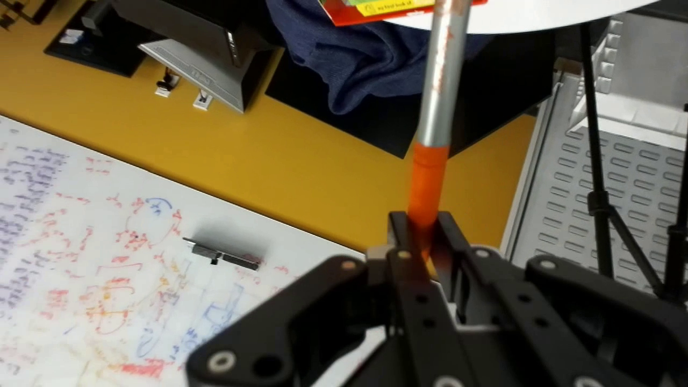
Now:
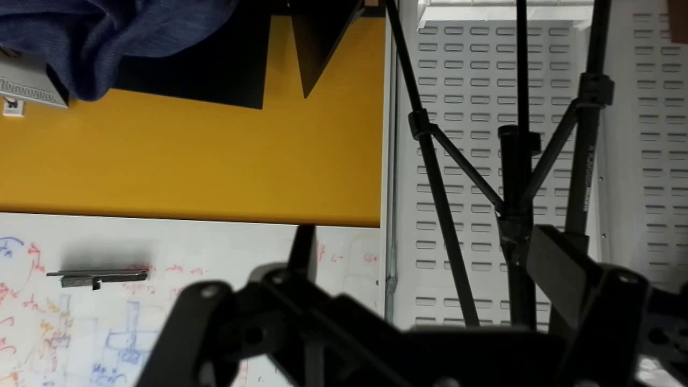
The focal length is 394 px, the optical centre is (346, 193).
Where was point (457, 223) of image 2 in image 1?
hidden
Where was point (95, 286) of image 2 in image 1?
[214, 261]
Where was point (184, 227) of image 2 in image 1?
[301, 236]
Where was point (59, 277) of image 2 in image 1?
[191, 243]
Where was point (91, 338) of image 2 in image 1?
[194, 304]
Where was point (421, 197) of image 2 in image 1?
hidden
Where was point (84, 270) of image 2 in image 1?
[209, 245]
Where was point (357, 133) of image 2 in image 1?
[478, 203]
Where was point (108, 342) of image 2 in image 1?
[207, 313]
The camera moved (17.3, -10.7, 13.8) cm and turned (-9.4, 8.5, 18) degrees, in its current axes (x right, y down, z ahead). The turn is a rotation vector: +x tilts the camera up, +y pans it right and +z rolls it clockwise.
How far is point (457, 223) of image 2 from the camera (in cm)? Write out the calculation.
In image 1: hidden, so can't triangulate
Depth by eye ≈ 105.1 cm
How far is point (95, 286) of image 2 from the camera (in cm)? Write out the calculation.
In image 1: (214, 261)
Lens distortion: small
Corrected for the turn = (214, 261) rotated by (9.4, -8.5, -18) degrees = (169, 247)
Disparity in x = 169 - 95 = 74 px
Pixels from centre = 169 - 346 = -177 px
Depth = (focal length · move right - pixels from centre · move ahead) / disparity = (394 · 17.3 - (-177) · 13.8) / 74 = (6816.2 - (-2442.6)) / 74 = 9258.8 / 74 = 125.1 cm
